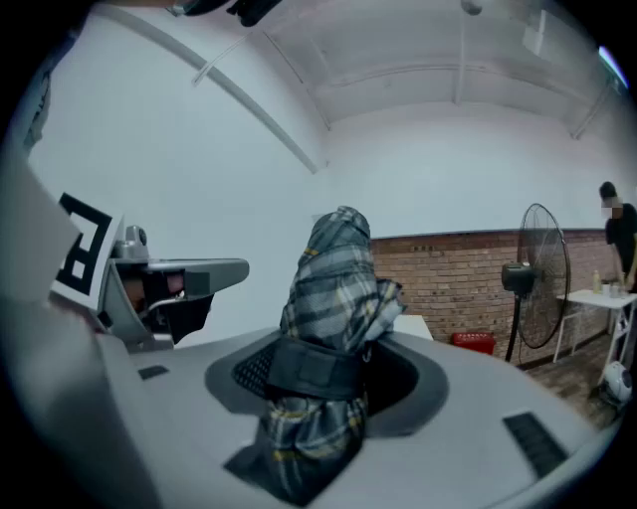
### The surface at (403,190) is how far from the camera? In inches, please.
roughly 49.5 inches

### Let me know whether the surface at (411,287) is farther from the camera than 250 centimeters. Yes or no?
no

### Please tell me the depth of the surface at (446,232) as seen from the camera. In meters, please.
roughly 1.065 meters

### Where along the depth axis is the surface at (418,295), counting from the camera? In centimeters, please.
roughly 122.6 centimeters

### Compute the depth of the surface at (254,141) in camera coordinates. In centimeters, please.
roughly 78.5 centimeters

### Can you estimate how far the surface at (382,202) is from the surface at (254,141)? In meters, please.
roughly 1.174 meters

